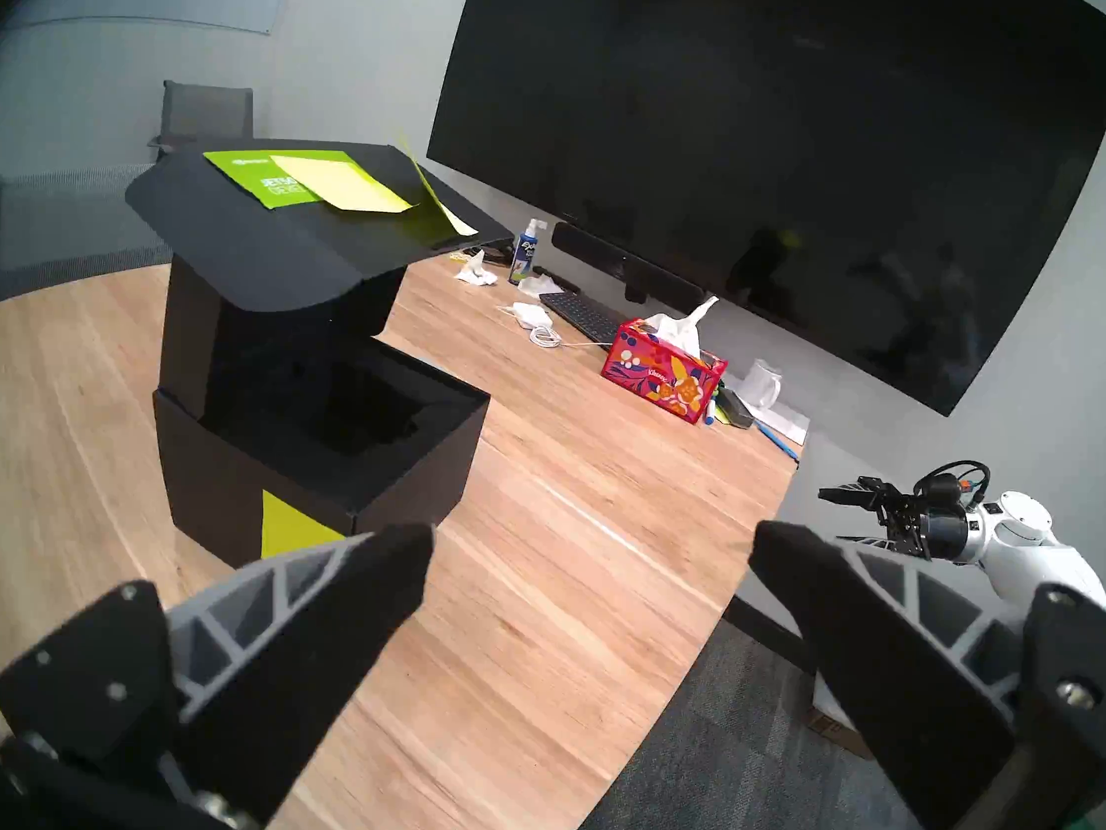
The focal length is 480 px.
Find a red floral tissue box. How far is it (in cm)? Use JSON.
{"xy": [644, 365], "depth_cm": 99.1}
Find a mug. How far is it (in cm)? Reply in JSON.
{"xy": [758, 389], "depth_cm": 117.3}
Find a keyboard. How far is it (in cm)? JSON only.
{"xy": [591, 317], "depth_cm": 130.9}
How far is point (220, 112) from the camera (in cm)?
186.6
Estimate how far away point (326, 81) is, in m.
1.818
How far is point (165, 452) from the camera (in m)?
0.355
